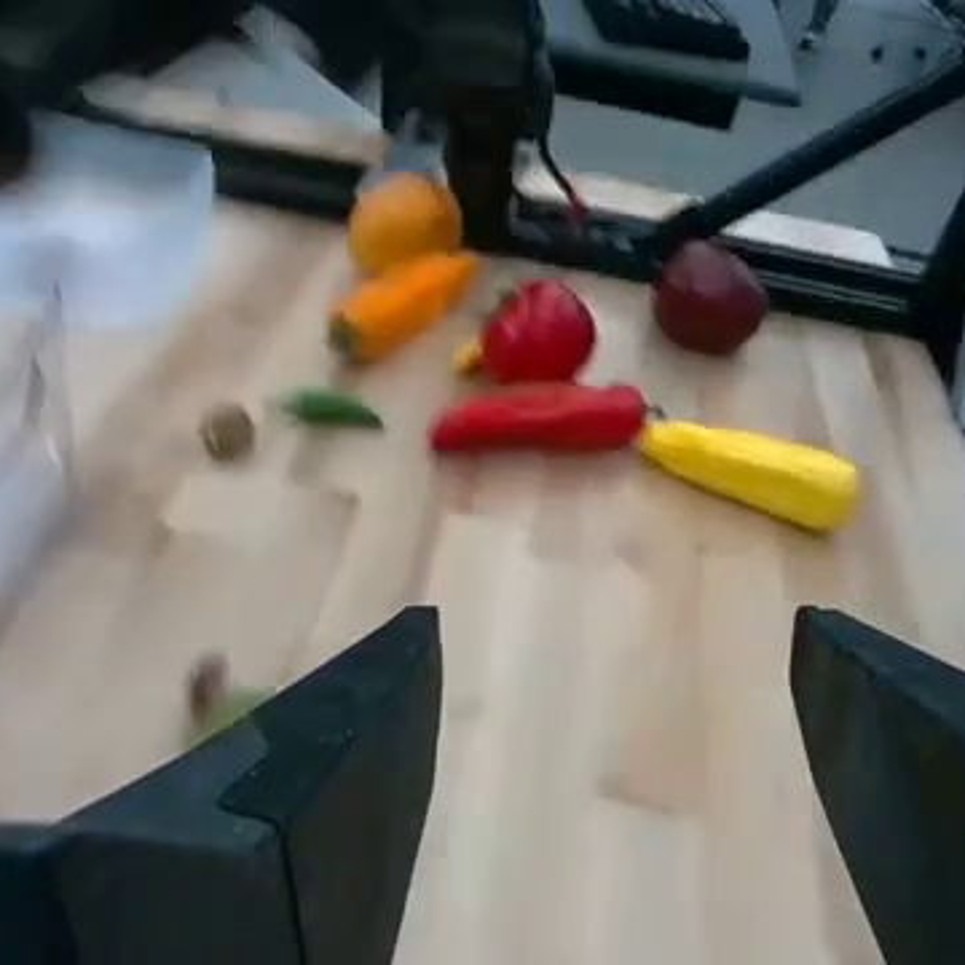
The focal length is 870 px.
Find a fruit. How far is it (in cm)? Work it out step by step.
Location: (709, 296)
Endpoints: (670, 263), (745, 339)
Apparent size = √((745 − 670)² + (339 − 263)²) = 107 px
Real size ≈ 7.1 cm
Distance = focal length × real size ÷ apparent size = 870 × 7.1 ÷ 107 = 57.7 cm
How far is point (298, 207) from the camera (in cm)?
64.9
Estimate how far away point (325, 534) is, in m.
0.421
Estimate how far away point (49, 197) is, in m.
0.590
